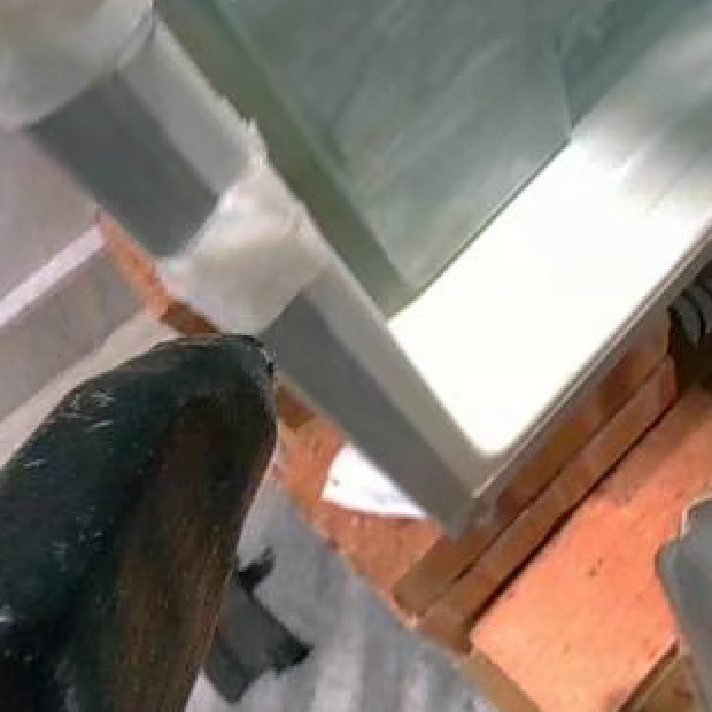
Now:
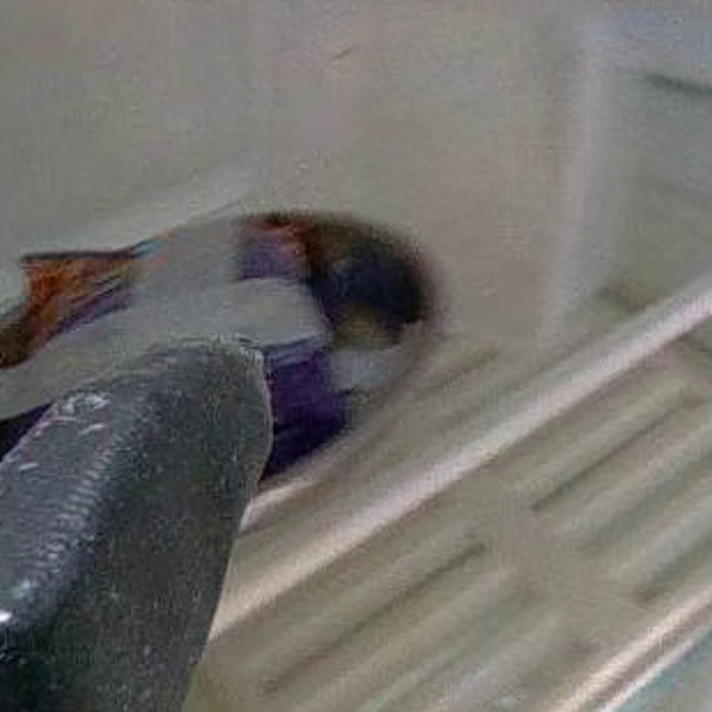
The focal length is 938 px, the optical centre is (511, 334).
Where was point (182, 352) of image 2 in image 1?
on the gripper
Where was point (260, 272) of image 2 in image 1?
out of view
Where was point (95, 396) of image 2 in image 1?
on the gripper
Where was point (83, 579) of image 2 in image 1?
on the gripper
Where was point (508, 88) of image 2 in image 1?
out of view
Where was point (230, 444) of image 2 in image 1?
on the gripper
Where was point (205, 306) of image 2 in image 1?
out of view
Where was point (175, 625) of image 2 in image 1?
on the gripper
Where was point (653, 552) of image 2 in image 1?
out of view
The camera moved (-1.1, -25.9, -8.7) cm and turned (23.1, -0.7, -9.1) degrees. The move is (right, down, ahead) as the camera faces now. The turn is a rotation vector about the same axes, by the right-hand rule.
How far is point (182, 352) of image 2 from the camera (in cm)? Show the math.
Match in image 1: it moves with the camera, so can't triangulate
Estimated depth ≈ 9.3 cm
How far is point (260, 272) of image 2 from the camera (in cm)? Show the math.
Match in image 1: out of view, so can't triangulate
Estimated depth ≈ 31.2 cm
